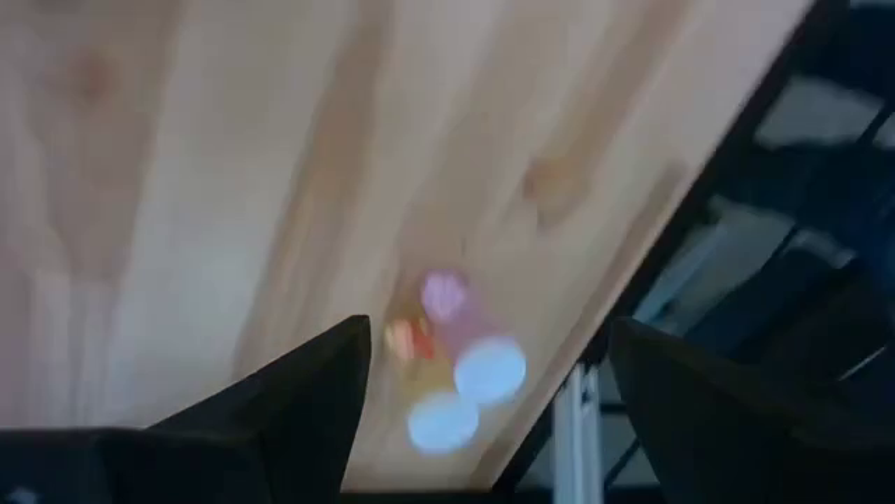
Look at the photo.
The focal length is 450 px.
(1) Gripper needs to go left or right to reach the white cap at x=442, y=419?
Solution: left
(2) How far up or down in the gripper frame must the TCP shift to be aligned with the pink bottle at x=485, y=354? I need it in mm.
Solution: 31 down
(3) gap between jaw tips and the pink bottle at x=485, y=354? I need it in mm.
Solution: 51
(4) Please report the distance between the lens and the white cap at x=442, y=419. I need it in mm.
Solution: 162
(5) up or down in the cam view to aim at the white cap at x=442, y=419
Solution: down
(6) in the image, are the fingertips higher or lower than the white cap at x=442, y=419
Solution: higher
